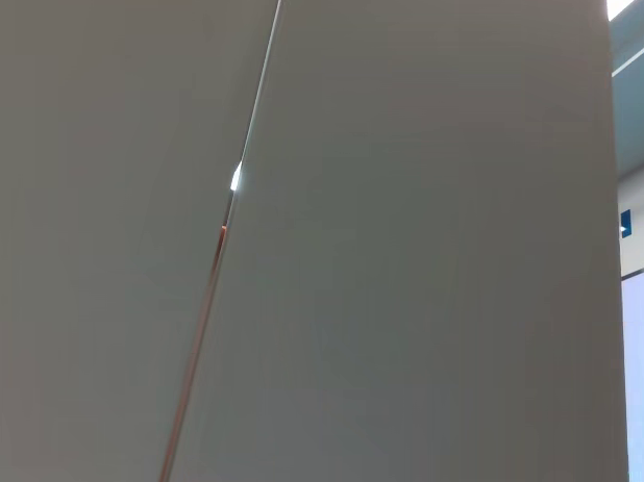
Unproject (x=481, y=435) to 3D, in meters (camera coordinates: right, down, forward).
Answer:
(0.135, 0.164, 0.533)

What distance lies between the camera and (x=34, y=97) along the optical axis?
49.5cm

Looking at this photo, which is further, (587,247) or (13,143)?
(587,247)

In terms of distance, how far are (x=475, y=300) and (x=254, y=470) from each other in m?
0.243

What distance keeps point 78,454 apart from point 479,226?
1.263 ft

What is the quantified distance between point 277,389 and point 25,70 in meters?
0.316

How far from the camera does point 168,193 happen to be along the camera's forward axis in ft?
1.656

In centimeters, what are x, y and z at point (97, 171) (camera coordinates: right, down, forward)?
(-17.3, -5.4, 49.3)

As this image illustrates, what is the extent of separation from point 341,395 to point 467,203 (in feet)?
0.724

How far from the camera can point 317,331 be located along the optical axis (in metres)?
0.511

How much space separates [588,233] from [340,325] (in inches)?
11.30

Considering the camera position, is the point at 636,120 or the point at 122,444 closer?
the point at 122,444

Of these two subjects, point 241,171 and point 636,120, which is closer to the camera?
point 241,171

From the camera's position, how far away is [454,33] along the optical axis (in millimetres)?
651

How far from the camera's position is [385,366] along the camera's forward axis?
52.1 centimetres

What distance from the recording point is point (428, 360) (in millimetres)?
536

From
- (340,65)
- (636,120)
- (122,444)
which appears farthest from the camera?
(636,120)

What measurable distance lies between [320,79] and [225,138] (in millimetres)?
112

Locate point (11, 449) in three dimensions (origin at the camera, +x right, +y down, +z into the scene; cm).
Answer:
(-20.2, 13.6, 42.0)

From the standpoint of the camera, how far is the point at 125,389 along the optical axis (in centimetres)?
45.3

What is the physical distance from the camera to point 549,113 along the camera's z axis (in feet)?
2.169

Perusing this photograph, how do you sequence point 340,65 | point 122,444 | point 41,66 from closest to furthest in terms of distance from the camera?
point 122,444
point 41,66
point 340,65

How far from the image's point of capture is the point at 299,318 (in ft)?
1.671
